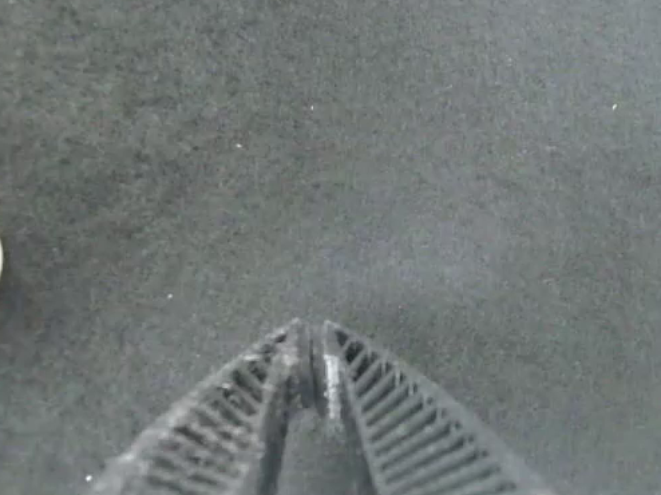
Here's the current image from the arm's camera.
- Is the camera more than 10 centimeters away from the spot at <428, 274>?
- Yes
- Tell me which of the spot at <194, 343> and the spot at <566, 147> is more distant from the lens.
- The spot at <566, 147>
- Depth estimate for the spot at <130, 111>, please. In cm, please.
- 16.2 centimeters
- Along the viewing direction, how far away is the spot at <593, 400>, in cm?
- 16.4 centimeters
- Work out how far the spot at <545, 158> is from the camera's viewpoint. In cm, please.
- 17.8 centimeters
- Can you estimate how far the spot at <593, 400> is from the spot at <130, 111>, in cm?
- 14.7 centimeters
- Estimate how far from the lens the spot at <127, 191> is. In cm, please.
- 15.7 centimeters
